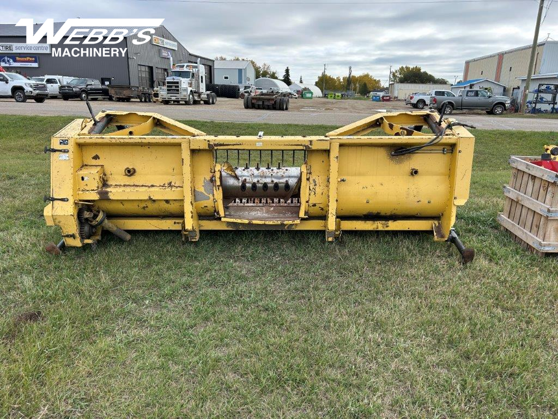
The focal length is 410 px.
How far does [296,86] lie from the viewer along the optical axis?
246ft

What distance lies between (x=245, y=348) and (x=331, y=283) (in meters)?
1.07

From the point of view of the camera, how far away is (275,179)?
4.20m

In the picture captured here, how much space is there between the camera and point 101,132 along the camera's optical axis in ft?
13.6

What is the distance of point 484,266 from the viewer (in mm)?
3635

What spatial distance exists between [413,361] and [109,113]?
3679 mm

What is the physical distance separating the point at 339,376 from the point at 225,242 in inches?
82.0

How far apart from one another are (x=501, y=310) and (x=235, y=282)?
2.01 metres

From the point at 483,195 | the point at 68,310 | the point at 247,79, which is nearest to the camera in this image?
the point at 68,310

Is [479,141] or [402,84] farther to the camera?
[402,84]

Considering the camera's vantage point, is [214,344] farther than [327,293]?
No

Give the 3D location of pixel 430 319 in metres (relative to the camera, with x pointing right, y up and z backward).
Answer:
(1.04, -0.76, -2.82)

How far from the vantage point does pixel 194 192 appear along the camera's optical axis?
12.6 feet

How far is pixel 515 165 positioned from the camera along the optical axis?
443 cm

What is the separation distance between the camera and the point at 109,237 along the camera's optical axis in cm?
412

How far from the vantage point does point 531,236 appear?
3986mm

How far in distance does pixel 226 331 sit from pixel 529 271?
271cm

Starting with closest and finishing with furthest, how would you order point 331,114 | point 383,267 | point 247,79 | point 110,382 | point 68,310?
point 110,382 < point 68,310 < point 383,267 < point 331,114 < point 247,79

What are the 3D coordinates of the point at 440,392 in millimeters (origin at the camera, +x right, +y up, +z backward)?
(866, -983, -2213)

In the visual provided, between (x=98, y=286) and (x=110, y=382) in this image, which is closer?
(x=110, y=382)

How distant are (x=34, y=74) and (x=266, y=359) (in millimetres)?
41549

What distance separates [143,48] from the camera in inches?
1404

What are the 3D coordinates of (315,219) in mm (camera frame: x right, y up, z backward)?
(354, -97, -3959)
